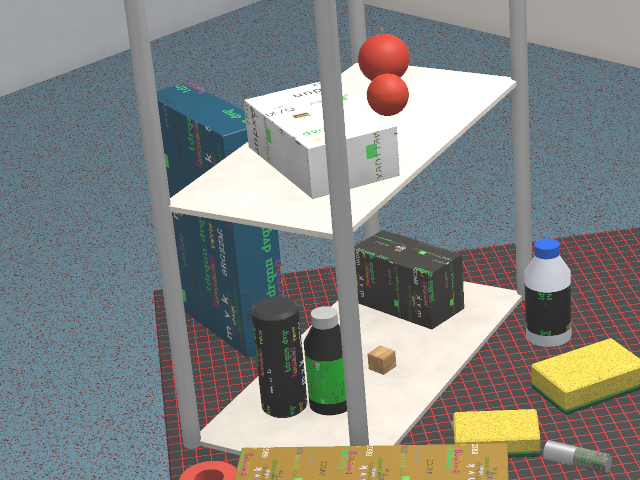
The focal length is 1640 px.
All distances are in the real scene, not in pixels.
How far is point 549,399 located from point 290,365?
0.298 metres

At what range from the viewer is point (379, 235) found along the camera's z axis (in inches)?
82.57

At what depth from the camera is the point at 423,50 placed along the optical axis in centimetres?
543.7

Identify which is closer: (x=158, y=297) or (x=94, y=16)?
(x=158, y=297)

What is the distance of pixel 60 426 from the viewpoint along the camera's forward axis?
3.498 meters

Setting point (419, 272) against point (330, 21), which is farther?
point (419, 272)

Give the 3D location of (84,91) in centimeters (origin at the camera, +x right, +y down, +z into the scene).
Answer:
(-76.8, -48.4, 533.6)

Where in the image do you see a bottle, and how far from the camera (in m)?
(547, 296), 1.949 m

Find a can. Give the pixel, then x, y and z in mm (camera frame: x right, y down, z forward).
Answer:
(279, 356), at (-45, 130, 1829)

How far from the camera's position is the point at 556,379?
1850 mm

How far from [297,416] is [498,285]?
0.393 meters

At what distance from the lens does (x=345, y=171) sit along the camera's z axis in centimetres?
157.9

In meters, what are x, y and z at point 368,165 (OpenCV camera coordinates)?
(0.051, -0.078, 1.714)

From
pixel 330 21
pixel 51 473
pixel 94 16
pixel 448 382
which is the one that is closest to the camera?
pixel 330 21

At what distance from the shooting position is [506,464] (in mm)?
1657

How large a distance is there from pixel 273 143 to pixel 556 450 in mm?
447

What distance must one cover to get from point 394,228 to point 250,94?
1126 mm

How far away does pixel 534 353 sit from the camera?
1.967 m

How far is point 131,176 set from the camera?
184.18 inches
